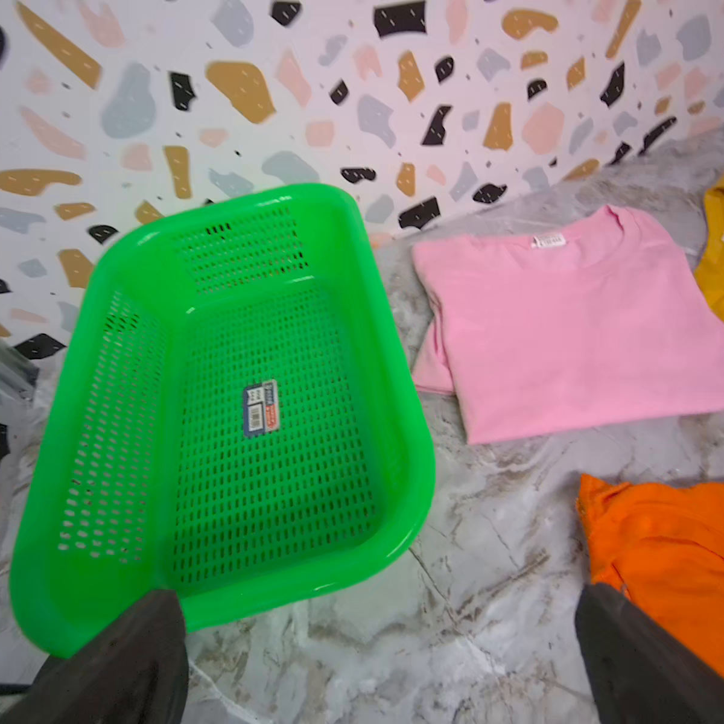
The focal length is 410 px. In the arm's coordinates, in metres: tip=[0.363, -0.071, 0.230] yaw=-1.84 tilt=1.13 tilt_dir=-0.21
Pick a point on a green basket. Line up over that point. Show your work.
Green basket: pixel (410, 438)
Spot straight below the gripper: (423, 671)
Error right in the image: about 0.003 m
Error up in the image: about 0.109 m
Image right, in the arm's axes = (cos(yaw), sin(yaw)) = (cos(-1.84), sin(-1.84)) = (-0.266, -0.964)
Image up, in the arm's axes = (-sin(yaw), cos(yaw)) = (0.964, -0.266)
Move = error right * image right + error up * image up = 0.003 * (-0.266, -0.964) + 0.109 * (0.964, -0.266) = (0.104, -0.032) m
New position = tip + move = (0.363, -0.071) + (0.104, -0.032) = (0.467, -0.103) m
Distance to move = sqrt(0.104^2 + (-0.032)^2) = 0.109 m
Lined up already (within 0.02 m)? 0.109 >= 0.02, so no
